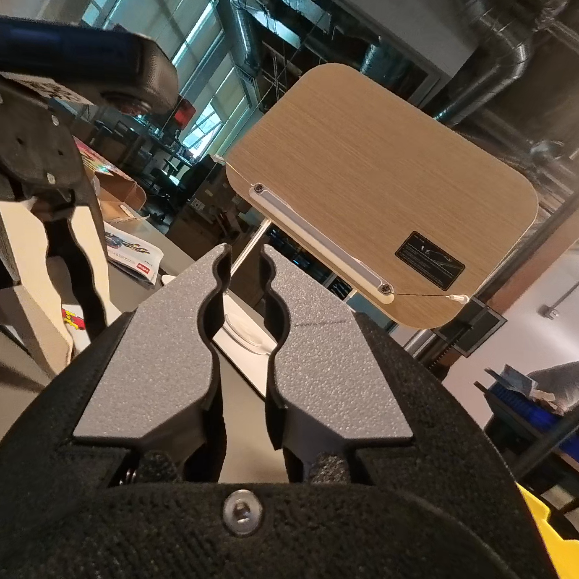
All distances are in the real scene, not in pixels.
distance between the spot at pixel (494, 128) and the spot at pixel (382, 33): 135.0 centimeters
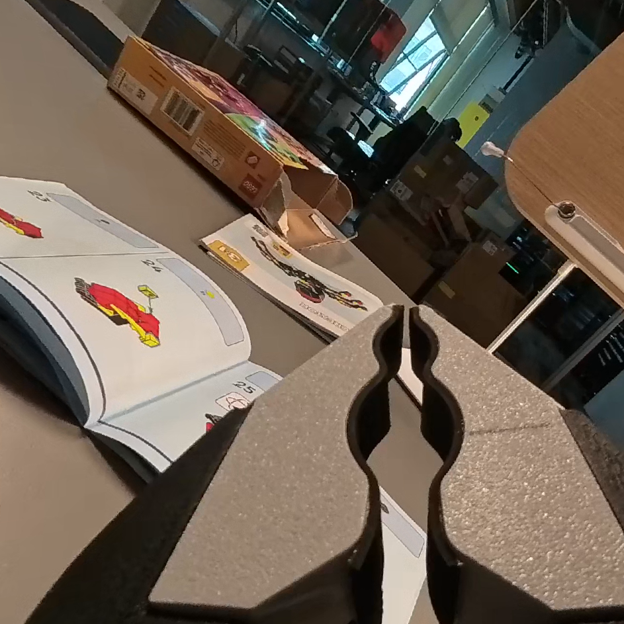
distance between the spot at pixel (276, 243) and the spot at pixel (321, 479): 36.9 centimeters
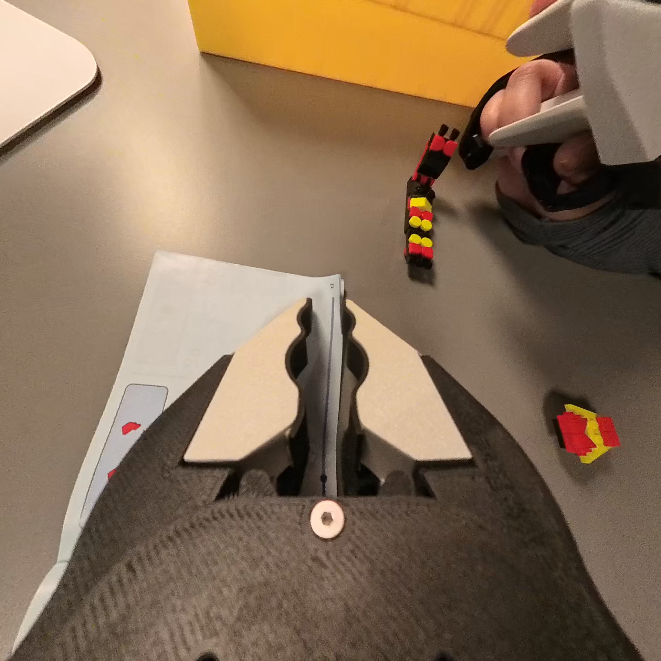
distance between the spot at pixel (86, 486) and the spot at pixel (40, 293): 8.9 centimeters
